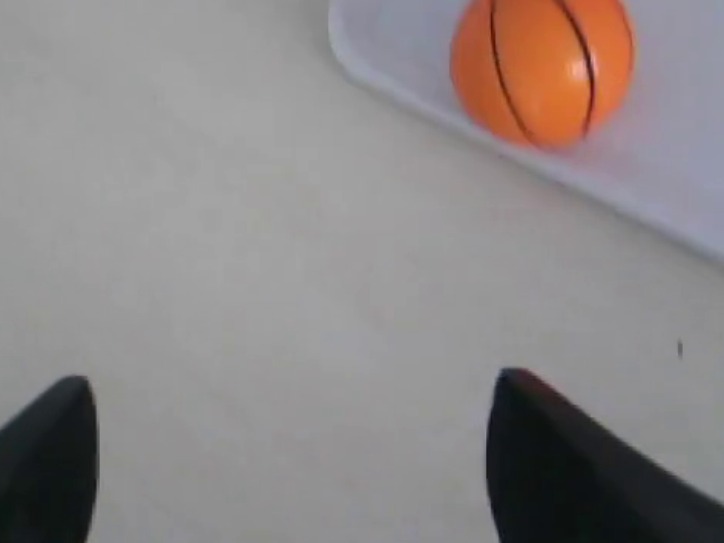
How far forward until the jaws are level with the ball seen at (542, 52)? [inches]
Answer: Roughly 5.5 in.
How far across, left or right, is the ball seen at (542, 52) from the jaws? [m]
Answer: 0.080 m right, more or less.
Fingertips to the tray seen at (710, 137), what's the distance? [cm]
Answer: Close to 21.3 cm.
